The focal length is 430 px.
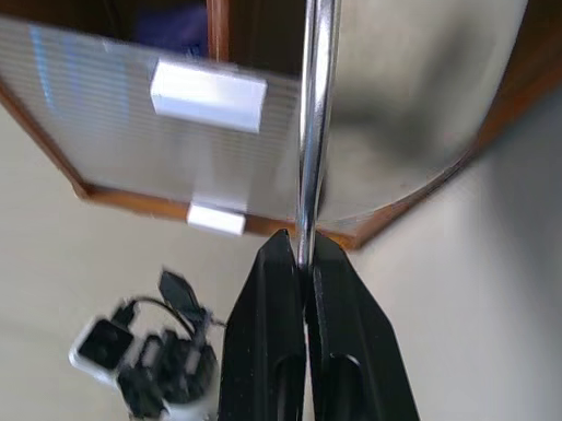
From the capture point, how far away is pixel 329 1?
0.07 m

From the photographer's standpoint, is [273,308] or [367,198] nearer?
[273,308]

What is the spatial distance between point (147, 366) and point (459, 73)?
341 millimetres

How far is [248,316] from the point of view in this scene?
75mm

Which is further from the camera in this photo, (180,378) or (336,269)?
(180,378)

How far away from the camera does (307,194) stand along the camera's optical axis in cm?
8.4

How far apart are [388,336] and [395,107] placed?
5.3 centimetres

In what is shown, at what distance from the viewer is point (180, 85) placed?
0.26m

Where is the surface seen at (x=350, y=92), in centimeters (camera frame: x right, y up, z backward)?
(1.4, 2.4, -8.8)

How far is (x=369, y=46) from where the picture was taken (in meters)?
0.08

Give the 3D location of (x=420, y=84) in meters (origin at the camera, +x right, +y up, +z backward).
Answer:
(0.033, 0.030, -0.102)

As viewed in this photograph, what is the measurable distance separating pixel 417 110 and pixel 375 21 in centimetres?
3.3

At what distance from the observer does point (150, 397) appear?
34.1cm

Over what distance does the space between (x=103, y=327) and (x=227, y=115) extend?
259 millimetres

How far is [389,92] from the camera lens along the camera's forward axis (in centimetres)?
9.2

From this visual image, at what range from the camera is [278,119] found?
293 mm

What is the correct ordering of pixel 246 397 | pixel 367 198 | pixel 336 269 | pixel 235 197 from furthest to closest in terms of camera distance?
pixel 235 197
pixel 367 198
pixel 336 269
pixel 246 397

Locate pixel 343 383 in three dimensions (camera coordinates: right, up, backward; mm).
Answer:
(10, -28, -69)

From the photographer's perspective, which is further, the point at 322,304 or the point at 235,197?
the point at 235,197

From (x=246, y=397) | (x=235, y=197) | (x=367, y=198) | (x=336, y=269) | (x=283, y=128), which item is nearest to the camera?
(x=246, y=397)

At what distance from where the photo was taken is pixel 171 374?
0.37 metres

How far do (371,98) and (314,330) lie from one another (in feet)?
0.16
